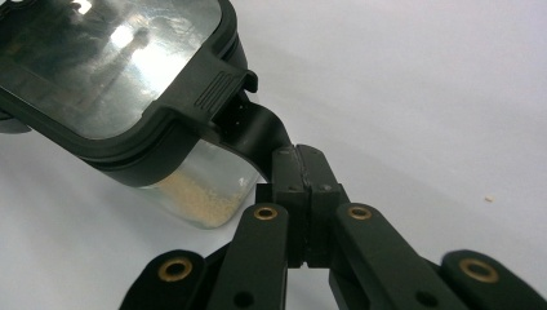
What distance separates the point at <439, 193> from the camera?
14.0cm
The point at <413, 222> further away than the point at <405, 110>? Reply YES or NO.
NO
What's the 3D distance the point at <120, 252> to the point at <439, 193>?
17.8cm
